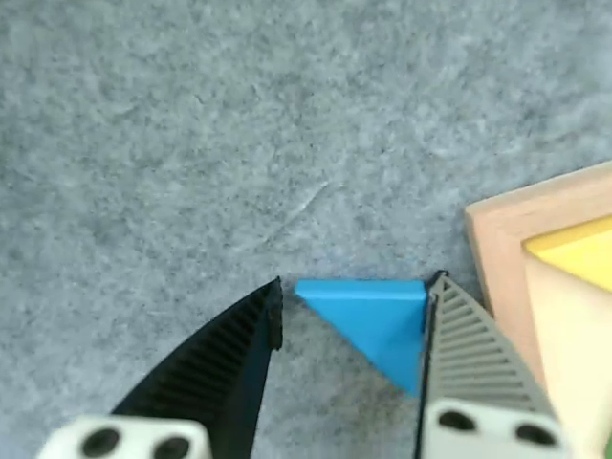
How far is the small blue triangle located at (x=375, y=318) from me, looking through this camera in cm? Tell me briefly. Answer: Maybe 11.6 cm.
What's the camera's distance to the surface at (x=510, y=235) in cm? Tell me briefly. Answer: 10.5 cm.
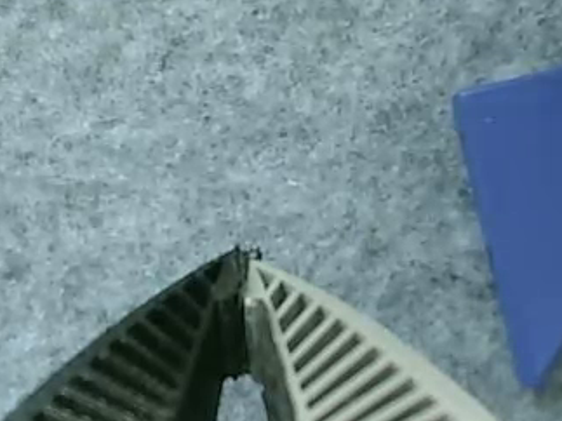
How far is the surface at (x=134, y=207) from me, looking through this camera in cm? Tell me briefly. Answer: Maybe 13.9 cm.
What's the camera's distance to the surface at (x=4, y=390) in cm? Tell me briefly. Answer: 14.4 cm.
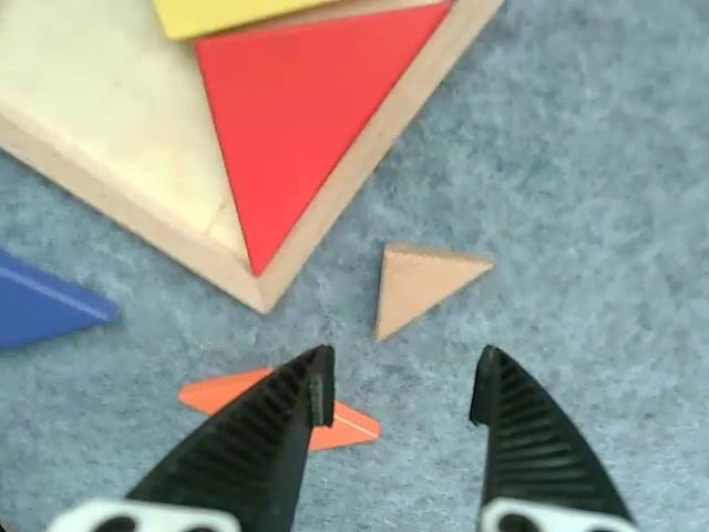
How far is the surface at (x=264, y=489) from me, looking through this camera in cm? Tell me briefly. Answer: Maybe 8.0 cm.
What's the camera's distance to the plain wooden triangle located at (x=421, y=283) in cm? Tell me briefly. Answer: 16.0 cm.
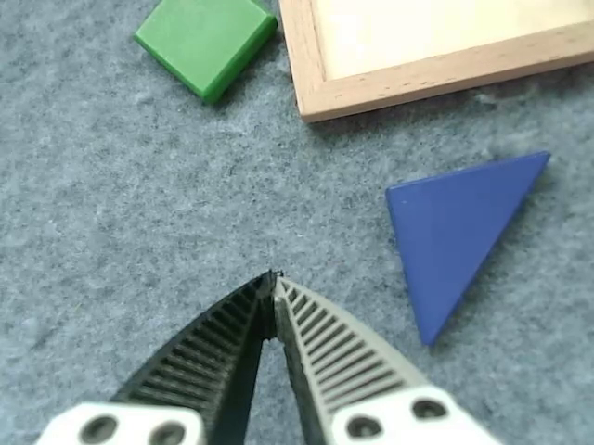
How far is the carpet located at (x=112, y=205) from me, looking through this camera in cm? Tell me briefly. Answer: Maybe 14.6 cm.
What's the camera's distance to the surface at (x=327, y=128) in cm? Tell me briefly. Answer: 13.6 cm.
